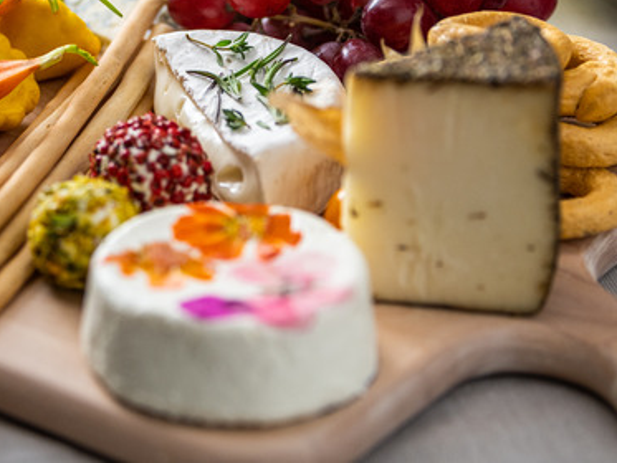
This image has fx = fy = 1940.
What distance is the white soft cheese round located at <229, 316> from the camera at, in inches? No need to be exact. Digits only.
19
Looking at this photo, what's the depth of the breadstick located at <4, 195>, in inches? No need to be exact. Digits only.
22
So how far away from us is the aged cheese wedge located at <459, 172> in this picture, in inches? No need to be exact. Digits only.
20
